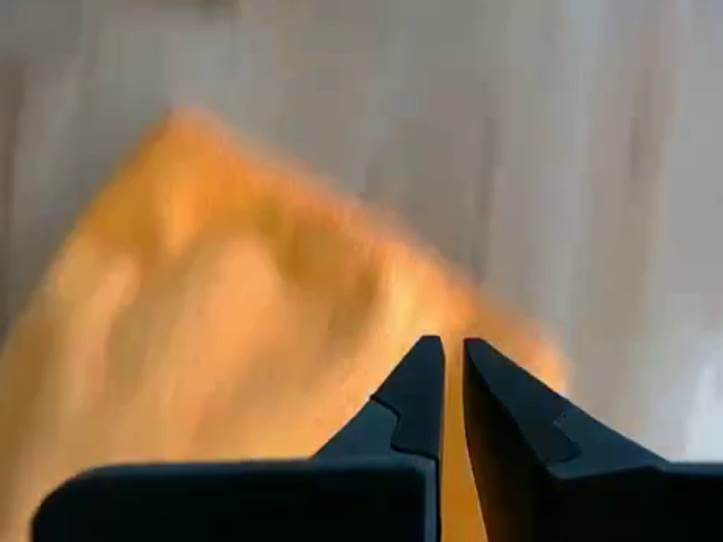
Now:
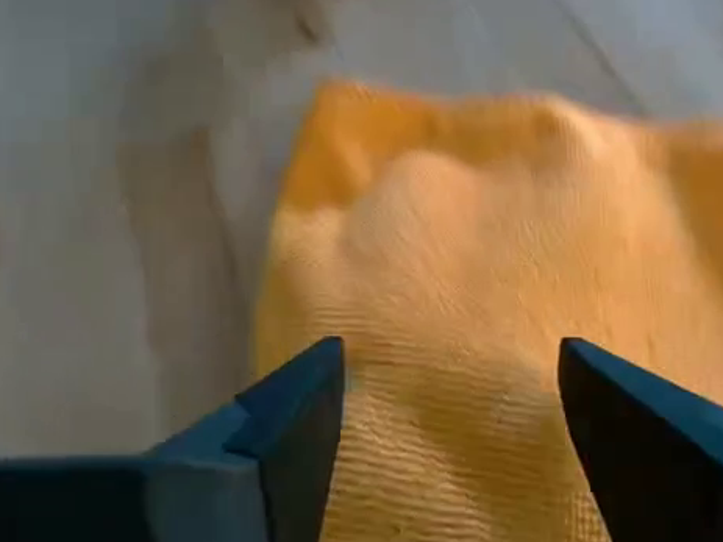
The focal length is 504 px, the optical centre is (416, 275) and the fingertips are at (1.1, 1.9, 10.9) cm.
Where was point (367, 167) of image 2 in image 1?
[185, 233]
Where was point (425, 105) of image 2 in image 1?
[275, 191]
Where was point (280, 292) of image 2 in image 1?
[35, 346]
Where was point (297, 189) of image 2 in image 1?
[102, 221]
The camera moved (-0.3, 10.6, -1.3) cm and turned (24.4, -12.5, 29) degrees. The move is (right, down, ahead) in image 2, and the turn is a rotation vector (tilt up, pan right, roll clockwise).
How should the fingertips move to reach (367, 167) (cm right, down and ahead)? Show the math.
In image 1: (185, 233)
Lens distortion: small
Corrected for the turn = (185, 233) rotated by (-24.4, 12.5, -29) degrees = (353, 538)
Parallax in y = 538 − 167 = 371 px
Pixels from centre = 538 − 275 = 263 px
Depth = (focal length × move down − pixels from centre × move ahead) / parallax = (504 × 10.6 − 263 × (-1.3)) / 371 = (5342.4 − (-341.9)) / 371 = 5684.3 / 371 = 15.3 cm
Right of the camera = (x − centre x) × depth / focal length = (367 − 416) × 15.3 / 504 = -1.5 cm
Down from the camera = (y − centre y) × depth / focal length = (167 − 275) × 15.3 / 504 = -3.3 cm
Offset = (right, down, depth) − fingertips = (-1.5, -3.3, 15.3) − (1.1, 1.9, 10.9) = (-2.6, -5.2, 4.4) cm
If I closed now, would that point be between the fingertips? no
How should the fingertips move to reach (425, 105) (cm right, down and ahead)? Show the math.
In image 1: (275, 191)
Lens distortion: small
Corrected for the turn = (275, 191) rotated by (-24.4, 12.5, -29) degrees = (414, 453)
Parallax in y = 453 − 105 = 348 px
Pixels from centre = 453 − 275 = 178 px
Depth = (focal length × move down − pixels from centre × move ahead) / parallax = (504 × 10.6 − 178 × (-1.3)) / 348 = (5342.4 − (-231.4)) / 348 = 5573.8 / 348 = 16.0 cm
Right of the camera = (x − centre x) × depth / focal length = (425 − 416) × 16.0 / 504 = 0.3 cm
Down from the camera = (y − centre y) × depth / focal length = (105 − 275) × 16.0 / 504 = -5.4 cm
Offset = (right, down, depth) − fingertips = (0.3, -5.4, 16.0) − (1.1, 1.9, 10.9) = (-0.8, -7.3, 5.1) cm
If I closed now, would that point be between the fingertips? no
